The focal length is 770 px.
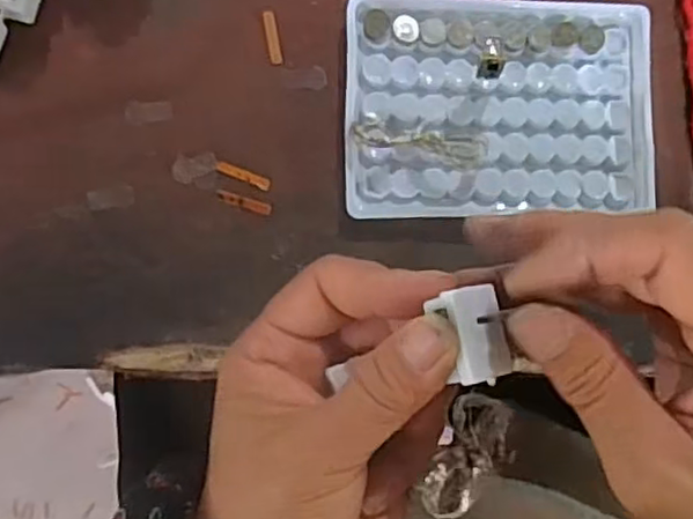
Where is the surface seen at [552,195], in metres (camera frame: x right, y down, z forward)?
(0.088, -0.027, 0.320)

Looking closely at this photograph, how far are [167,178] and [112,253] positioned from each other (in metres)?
0.036

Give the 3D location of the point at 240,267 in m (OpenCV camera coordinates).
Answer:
(-0.041, 0.003, 0.315)

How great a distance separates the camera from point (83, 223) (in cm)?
31.5

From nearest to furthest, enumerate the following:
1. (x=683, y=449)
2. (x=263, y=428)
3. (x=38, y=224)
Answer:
(x=683, y=449), (x=263, y=428), (x=38, y=224)

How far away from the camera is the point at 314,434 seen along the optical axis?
0.726 ft

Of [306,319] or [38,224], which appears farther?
[38,224]

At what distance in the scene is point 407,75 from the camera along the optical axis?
32.2 centimetres

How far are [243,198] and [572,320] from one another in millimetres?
160

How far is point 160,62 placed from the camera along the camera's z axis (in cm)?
32.4

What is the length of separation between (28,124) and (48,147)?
0.012 m

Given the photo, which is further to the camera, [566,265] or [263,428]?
[263,428]

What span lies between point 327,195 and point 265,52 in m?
0.065

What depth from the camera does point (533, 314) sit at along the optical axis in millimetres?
202

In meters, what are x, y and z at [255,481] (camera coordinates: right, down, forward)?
(-0.025, 0.064, 0.226)

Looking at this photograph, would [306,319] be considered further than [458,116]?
No

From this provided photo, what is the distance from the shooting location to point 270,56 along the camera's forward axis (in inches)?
12.81

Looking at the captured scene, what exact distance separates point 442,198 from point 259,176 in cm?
7.6

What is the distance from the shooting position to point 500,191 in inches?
12.58

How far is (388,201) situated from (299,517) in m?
0.140

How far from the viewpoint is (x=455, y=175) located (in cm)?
31.9

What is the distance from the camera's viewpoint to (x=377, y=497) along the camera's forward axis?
24.9 centimetres

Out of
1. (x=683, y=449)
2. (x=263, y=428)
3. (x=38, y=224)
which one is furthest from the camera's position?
(x=38, y=224)
